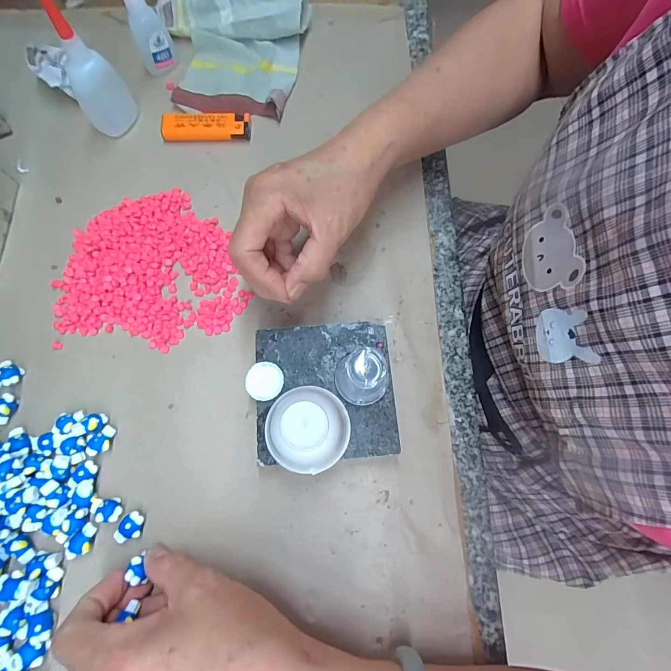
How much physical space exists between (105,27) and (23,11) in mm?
93

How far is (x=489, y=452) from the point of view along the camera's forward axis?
33.5cm

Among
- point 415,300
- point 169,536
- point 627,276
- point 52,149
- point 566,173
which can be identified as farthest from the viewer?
point 52,149

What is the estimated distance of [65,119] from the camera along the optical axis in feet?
1.15

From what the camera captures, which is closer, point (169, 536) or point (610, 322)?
point (610, 322)

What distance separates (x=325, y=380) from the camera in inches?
10.63

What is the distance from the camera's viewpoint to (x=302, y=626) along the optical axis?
0.775 ft

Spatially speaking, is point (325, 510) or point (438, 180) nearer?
point (325, 510)

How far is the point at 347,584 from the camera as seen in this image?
9.62 inches

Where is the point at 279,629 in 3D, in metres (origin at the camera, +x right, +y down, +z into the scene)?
(-0.029, 0.152, 0.192)

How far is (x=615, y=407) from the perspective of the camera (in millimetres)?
191

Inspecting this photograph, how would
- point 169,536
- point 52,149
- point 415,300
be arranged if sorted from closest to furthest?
point 169,536 → point 415,300 → point 52,149

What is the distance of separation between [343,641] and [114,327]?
0.28m

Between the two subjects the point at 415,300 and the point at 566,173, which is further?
the point at 415,300

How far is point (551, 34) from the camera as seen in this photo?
0.923ft

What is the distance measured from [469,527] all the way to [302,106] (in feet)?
1.30

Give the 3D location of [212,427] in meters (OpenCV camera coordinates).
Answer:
(-0.092, 0.068, 0.276)

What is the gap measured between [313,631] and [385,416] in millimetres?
142

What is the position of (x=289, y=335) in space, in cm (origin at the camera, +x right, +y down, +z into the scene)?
(-3.5, 0.0, 27.9)

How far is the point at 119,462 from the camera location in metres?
0.27

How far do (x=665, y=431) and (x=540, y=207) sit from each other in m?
0.14

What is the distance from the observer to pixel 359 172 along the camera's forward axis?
0.24 meters

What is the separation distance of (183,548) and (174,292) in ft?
0.62
